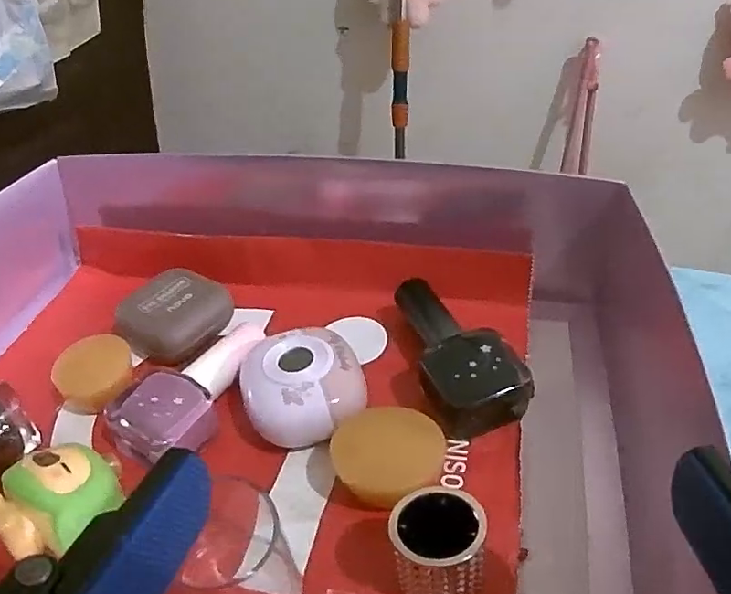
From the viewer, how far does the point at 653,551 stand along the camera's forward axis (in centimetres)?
13.2

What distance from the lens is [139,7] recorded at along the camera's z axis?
1.182m

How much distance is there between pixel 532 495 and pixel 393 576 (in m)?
0.056

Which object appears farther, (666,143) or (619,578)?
(666,143)

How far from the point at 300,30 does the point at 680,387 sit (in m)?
1.215

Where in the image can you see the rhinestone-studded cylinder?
(440, 549)

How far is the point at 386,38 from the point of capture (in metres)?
1.117

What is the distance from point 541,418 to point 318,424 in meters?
0.085

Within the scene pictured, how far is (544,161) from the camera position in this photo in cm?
117.1

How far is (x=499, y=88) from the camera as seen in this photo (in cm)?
111.0

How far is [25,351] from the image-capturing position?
25.0 centimetres

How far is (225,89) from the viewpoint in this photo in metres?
1.281

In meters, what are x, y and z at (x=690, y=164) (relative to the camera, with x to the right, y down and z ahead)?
(0.717, -0.300, 1.073)

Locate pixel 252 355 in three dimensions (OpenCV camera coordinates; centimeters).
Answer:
(-4.4, 2.2, 21.3)

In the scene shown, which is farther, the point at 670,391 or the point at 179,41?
the point at 179,41

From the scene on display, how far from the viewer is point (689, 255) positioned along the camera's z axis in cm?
119.2

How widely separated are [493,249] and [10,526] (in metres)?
0.227

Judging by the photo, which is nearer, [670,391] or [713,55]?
[670,391]
